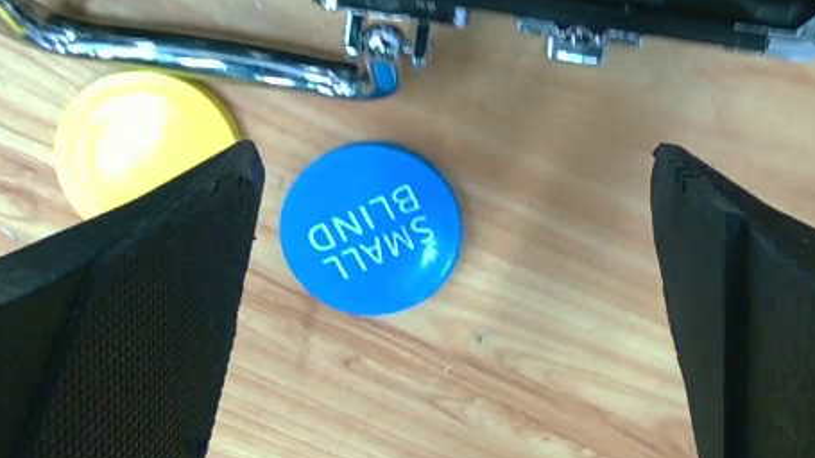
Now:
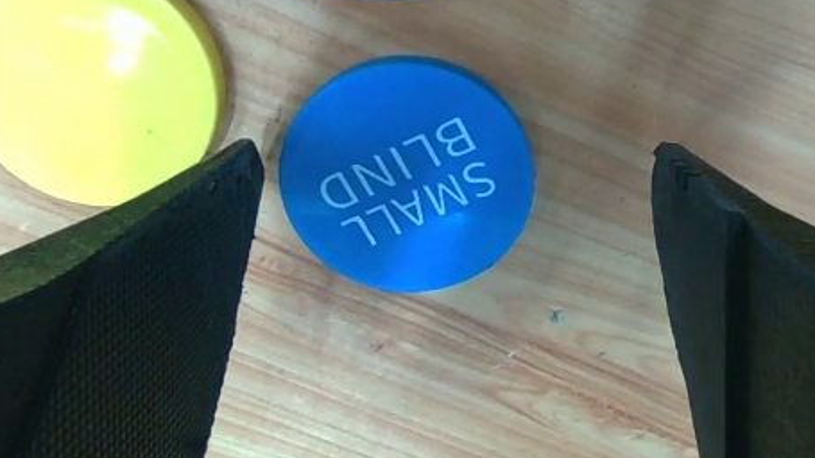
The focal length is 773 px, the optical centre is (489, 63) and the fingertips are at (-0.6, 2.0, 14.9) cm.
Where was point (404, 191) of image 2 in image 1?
[368, 238]
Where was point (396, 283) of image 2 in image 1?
[361, 309]
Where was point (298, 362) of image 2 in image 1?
[285, 374]
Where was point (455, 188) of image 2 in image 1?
[405, 236]
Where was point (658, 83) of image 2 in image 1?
[548, 162]
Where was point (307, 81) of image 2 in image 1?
[302, 158]
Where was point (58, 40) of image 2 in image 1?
[130, 126]
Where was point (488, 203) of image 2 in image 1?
[428, 247]
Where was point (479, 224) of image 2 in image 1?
[422, 264]
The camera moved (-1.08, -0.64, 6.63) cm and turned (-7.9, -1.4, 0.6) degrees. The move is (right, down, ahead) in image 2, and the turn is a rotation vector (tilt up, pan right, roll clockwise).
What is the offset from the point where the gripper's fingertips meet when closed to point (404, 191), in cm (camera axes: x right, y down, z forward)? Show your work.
Match in image 1: (368, 238)
Lens distortion: small
With the camera's turn undone = (368, 238) rotated by (7.9, 1.4, -0.6) degrees = (391, 129)
Parallax in y = 129 - 191 = -62 px
Pixels from centre = 129 - 63 = 66 px
Depth = (focal length * move down - pixels from centre * move ahead) / parallax = (773 * (-0.64) - 66 * 6.63) / (-62) = (-494.72 - 437.58) / (-62) = -932.3 / (-62) = 15.0 cm
Right of the camera = (x - centre x) * depth / focal length = (404 - 489) * 15.0 / 773 = -1.6 cm
Down from the camera = (y - centre y) * depth / focal length = (191 - 63) * 15.0 / 773 = 2.5 cm
From the fingertips = (right, down, depth) - fingertips = (-1.6, 2.5, 15.0) - (-0.6, 2.0, 14.9) = (-1.0, 0.5, 0.1) cm
Between the fingers? yes
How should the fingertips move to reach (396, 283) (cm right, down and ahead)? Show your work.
Match in image 1: (361, 309)
Lens distortion: small
With the camera's turn undone = (361, 309) rotated by (7.9, 1.4, -0.6) degrees = (386, 196)
Parallax in y = 196 - 283 = -87 px
Pixels from centre = 196 - 63 = 133 px
Depth = (focal length * move down - pixels from centre * move ahead) / parallax = (773 * (-0.64) - 133 * 6.63) / (-87) = (-494.72 - 881.79) / (-87) = -1376.51 / (-87) = 15.8 cm
Right of the camera = (x - centre x) * depth / focal length = (396 - 489) * 15.8 / 773 = -1.9 cm
Down from the camera = (y - centre y) * depth / focal length = (283 - 63) * 15.8 / 773 = 4.5 cm
From the fingertips = (right, down, depth) - fingertips = (-1.9, 4.5, 15.8) - (-0.6, 2.0, 14.9) = (-1.3, 2.5, 0.9) cm
Between the fingers? no
